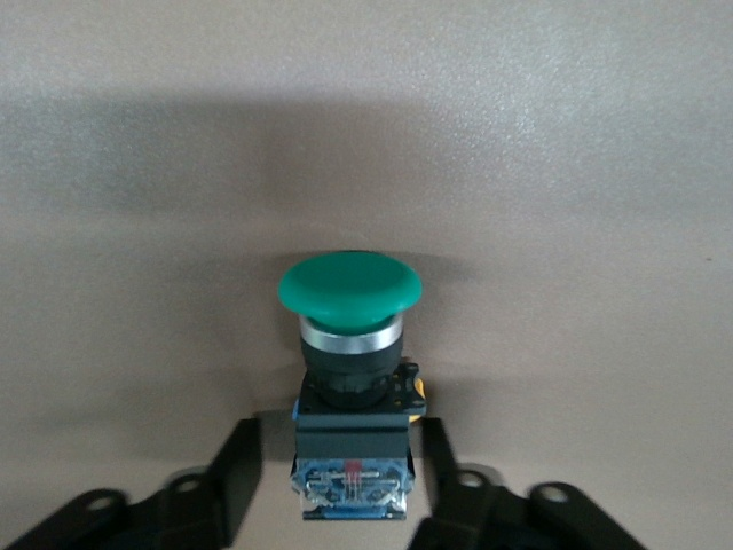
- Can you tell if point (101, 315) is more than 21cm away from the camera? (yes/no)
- No.
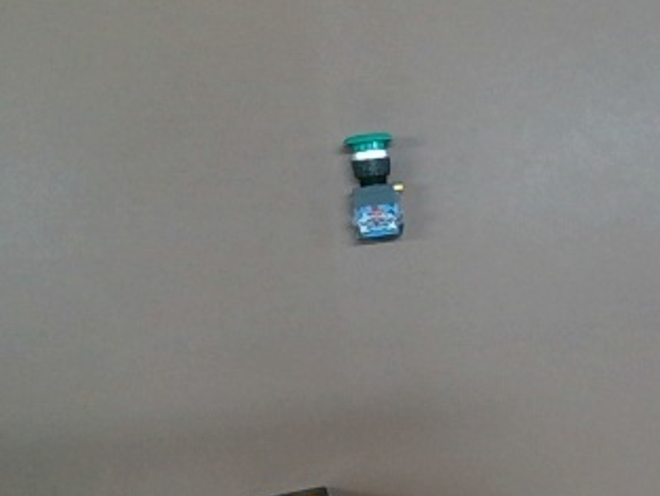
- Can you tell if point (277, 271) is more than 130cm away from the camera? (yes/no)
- No.
